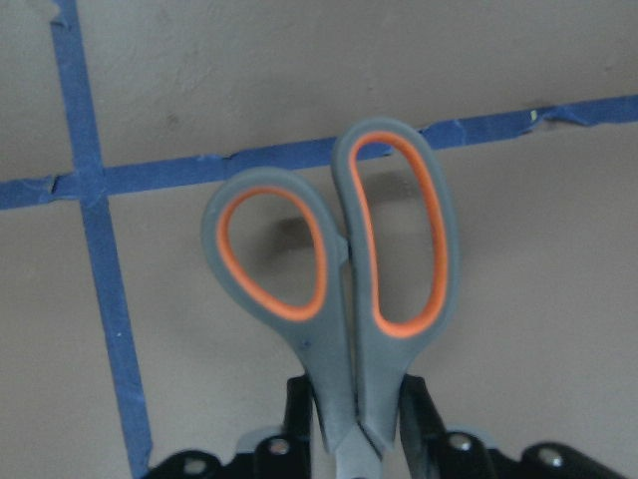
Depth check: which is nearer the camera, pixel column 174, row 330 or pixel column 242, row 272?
pixel column 242, row 272
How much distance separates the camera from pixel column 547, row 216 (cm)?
17.9 centimeters
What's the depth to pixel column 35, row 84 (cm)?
16.2 centimeters
